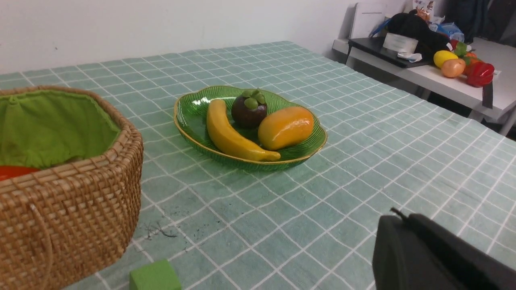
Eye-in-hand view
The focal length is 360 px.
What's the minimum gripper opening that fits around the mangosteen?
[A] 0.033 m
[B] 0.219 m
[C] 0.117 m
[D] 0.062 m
D
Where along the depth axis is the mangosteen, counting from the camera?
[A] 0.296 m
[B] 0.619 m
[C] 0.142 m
B
